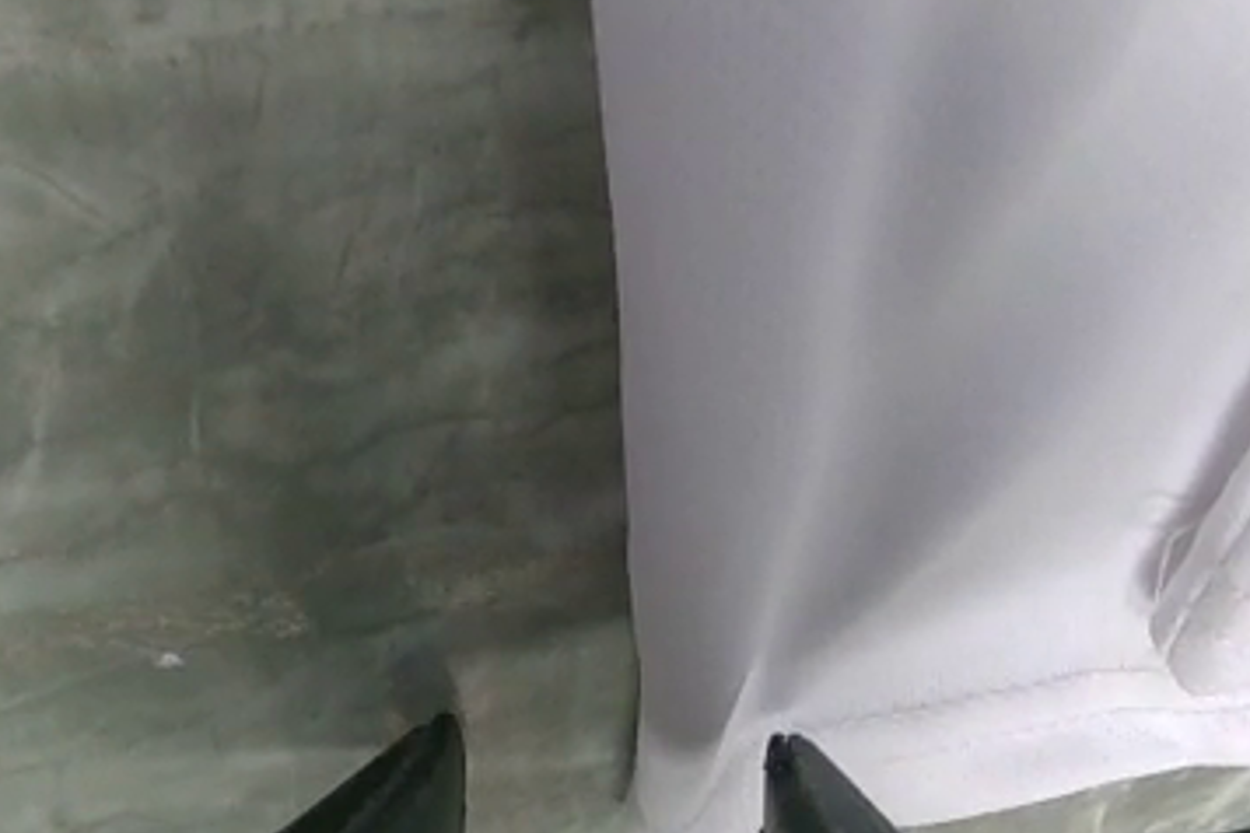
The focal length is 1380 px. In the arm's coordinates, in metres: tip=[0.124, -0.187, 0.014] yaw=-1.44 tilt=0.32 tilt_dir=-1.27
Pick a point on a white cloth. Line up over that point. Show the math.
White cloth: pixel (1202, 194)
Where the gripper would land: (585, 692)
Error right in the image ≈ 0.056 m
Error up in the image ≈ 0.058 m
Image right, in the arm's axes = (cos(yaw), sin(yaw)) = (cos(-1.44), sin(-1.44)) = (0.130, -0.991)
Image up, in the arm's axes = (-sin(yaw), cos(yaw)) = (0.991, 0.130)
Move = error right × image right + error up × image up = 0.056 × (0.130, -0.991) + 0.058 × (0.991, 0.130) = (0.065, -0.048) m
Goal = tip + move = (0.124, -0.187) + (0.065, -0.048) = (0.189, -0.235) m
Length of the move = √(0.065² + (-0.048)²) = 0.081 m
Already lined up (within 0.02 m)? 0.081 ≥ 0.02, so no
